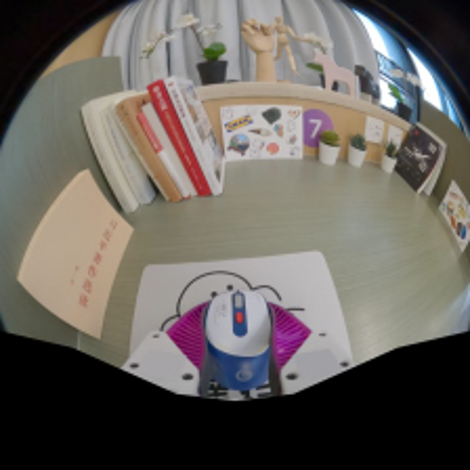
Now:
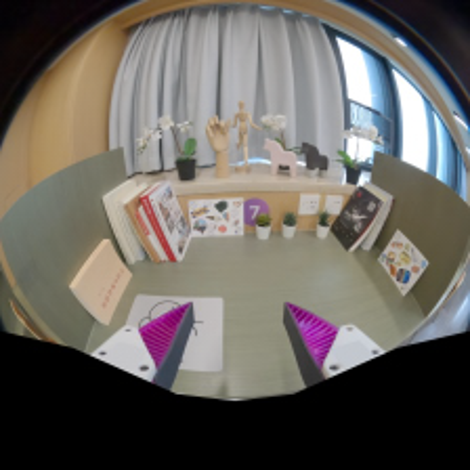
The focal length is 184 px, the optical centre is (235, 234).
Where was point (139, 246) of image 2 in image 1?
[144, 177]
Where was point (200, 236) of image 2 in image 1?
[239, 159]
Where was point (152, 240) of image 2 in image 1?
[167, 160]
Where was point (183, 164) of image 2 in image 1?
[209, 66]
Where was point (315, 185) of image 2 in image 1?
[378, 110]
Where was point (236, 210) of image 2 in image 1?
[292, 123]
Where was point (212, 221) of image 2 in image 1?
[259, 136]
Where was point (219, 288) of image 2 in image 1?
[306, 234]
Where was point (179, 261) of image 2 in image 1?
[217, 193]
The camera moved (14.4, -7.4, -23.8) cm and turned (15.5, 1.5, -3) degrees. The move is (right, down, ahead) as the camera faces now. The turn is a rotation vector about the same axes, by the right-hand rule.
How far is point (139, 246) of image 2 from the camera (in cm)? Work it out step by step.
In image 1: (144, 177)
Lens distortion: too large to triangulate
Depth by eye: about 58.0 cm
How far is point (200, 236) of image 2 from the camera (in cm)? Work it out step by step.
In image 1: (239, 159)
Lens distortion: small
Corrected for the turn = (239, 159) rotated by (-15.5, -1.5, 3) degrees = (236, 213)
Disparity in x = 236 - 200 = 36 px
Pixels from centre = 236 - 235 = 1 px
Depth = (focal length * move right - pixels from centre * move ahead) / disparity = (184 * 14.4 - 1 * (-23.8)) / 36 = (2649.6 - (-23.8)) / 36 = 2673.4 / 36 = 74.3 cm
